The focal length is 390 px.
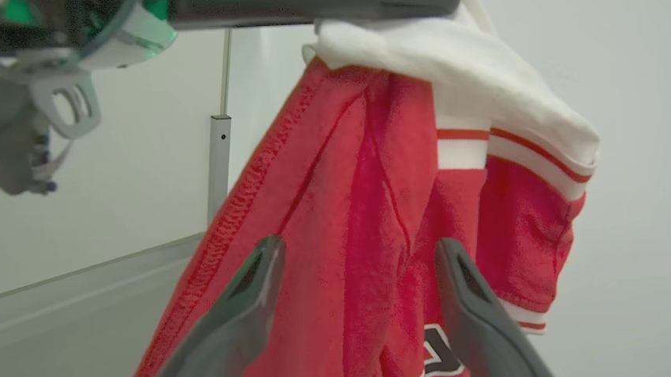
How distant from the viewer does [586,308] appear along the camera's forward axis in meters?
0.575

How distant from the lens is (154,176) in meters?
0.797

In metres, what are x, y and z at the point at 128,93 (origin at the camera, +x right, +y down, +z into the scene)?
(-0.368, -0.168, 0.717)

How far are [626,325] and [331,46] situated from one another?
0.673 metres

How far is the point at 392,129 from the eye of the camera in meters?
0.116

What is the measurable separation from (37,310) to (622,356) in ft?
3.050

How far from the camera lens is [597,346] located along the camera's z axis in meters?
0.570

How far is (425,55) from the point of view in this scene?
113mm

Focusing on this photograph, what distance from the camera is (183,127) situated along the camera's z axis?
2.688 ft

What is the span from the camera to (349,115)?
115 mm

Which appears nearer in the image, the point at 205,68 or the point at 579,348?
the point at 579,348

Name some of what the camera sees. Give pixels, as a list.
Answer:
- hanging red fabric (350, 184)

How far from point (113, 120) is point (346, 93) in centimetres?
71.0

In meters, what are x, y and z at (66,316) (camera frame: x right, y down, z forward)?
(-0.407, 0.193, 0.578)

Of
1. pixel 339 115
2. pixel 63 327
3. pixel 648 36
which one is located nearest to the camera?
pixel 339 115

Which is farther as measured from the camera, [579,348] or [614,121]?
[579,348]

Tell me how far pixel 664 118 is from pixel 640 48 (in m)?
0.100

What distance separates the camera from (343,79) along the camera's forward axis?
11.5 cm
